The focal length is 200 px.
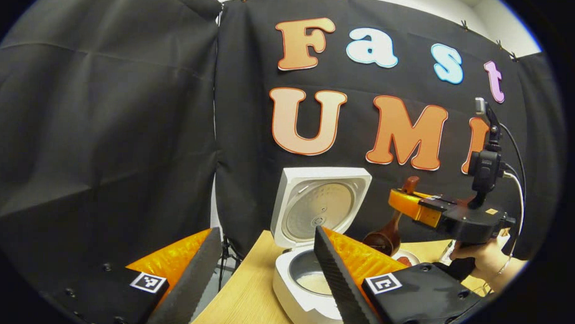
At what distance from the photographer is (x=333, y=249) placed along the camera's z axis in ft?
0.38

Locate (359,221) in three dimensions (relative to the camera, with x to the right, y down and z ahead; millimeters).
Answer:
(336, 316, 844)

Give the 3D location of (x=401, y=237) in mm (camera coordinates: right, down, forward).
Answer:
(573, 430, 806)

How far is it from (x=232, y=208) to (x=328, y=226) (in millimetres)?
647

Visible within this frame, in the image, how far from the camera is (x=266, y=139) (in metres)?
0.91

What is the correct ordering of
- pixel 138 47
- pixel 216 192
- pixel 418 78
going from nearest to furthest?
pixel 138 47, pixel 418 78, pixel 216 192

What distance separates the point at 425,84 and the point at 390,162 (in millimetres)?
437

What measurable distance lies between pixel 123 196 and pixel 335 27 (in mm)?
1142

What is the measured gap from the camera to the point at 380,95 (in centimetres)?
73.2

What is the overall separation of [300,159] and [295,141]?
92 millimetres

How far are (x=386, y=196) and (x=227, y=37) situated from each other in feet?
3.85

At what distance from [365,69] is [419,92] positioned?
27.1 cm

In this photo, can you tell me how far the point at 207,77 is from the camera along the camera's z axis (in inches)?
31.72

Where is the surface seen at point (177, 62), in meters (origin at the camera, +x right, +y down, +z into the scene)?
(-0.422, -0.439, 0.595)

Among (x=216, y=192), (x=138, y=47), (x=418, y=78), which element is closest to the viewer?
(x=138, y=47)

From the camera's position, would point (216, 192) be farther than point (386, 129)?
Yes

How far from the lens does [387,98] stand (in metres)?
0.72

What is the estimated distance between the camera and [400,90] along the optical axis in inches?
27.82

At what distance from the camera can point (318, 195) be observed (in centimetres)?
43.6

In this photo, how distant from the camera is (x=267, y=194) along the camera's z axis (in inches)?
38.12

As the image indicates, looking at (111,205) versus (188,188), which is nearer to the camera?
(111,205)

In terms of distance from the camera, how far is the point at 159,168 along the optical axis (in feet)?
1.97

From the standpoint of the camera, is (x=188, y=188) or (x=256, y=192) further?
(x=256, y=192)
